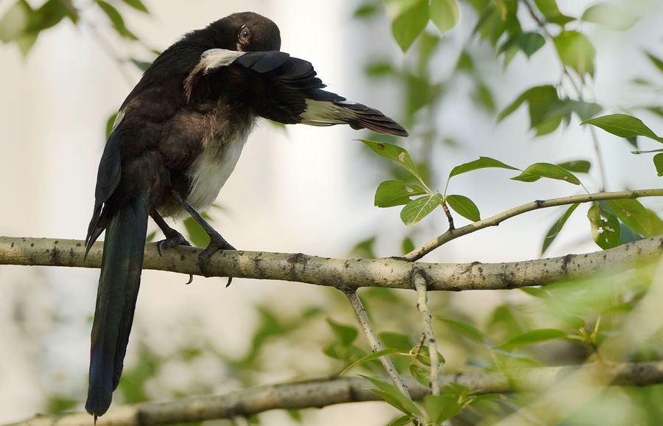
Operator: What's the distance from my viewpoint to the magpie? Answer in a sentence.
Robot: The magpie sits about 1.012m away.
